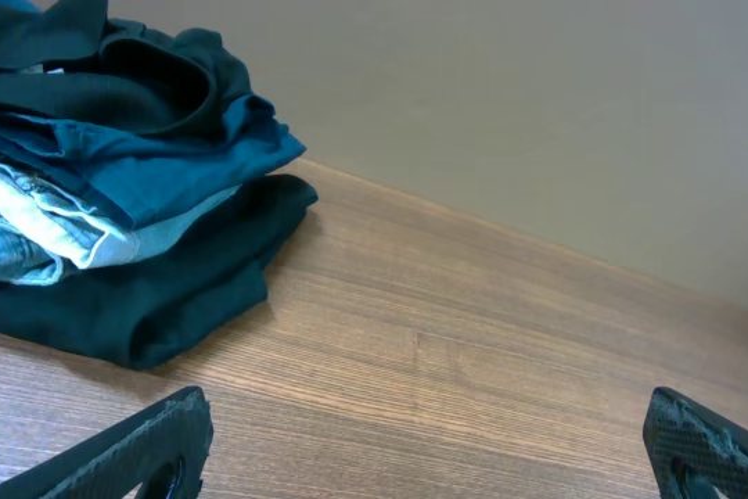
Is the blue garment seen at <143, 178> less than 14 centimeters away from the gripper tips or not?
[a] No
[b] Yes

a

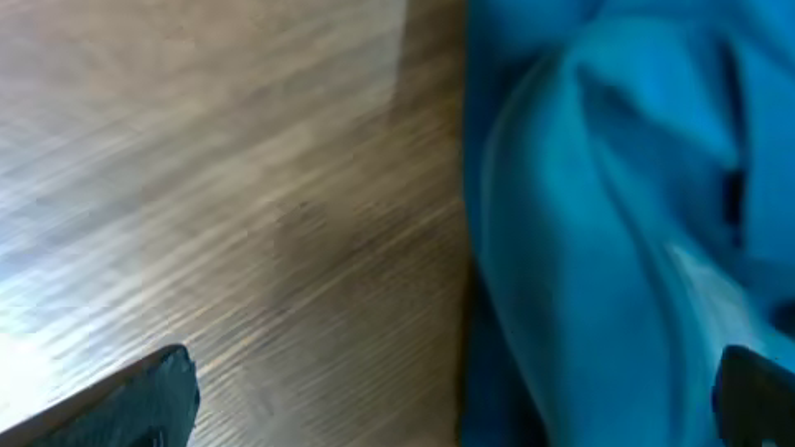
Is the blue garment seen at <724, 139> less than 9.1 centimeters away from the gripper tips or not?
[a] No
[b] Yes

a

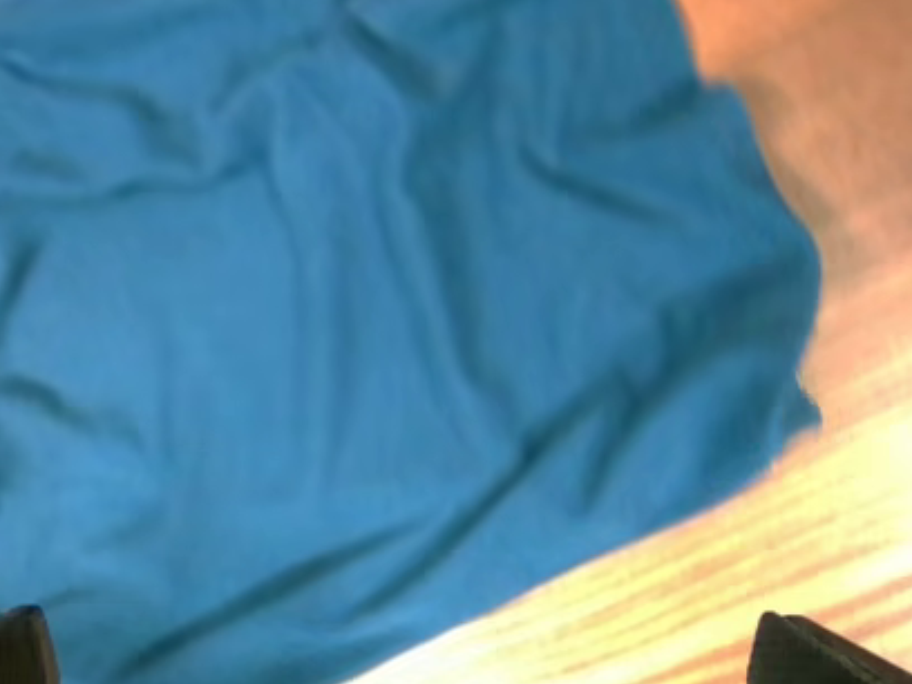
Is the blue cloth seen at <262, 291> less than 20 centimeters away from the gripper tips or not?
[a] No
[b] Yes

a

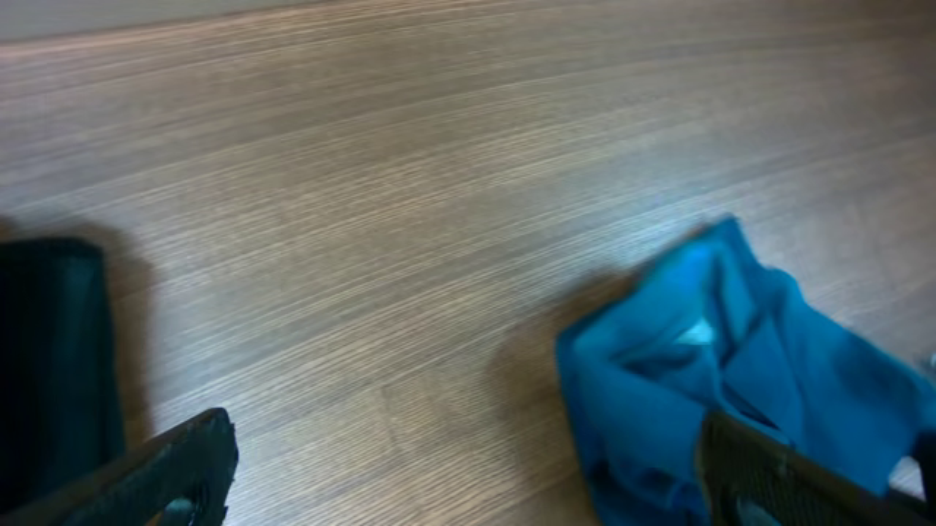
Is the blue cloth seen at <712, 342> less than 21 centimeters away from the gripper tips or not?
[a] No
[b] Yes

a

